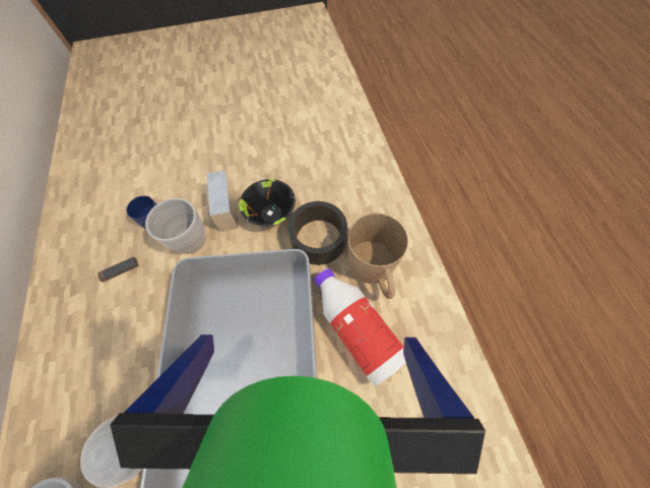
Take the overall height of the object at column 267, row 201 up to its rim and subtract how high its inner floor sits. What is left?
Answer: 4 cm
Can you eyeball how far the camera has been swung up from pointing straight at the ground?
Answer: 26°
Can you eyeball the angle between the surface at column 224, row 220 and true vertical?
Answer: 0°
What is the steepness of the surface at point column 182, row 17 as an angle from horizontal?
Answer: 90°
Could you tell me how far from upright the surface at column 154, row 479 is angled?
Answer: 0°
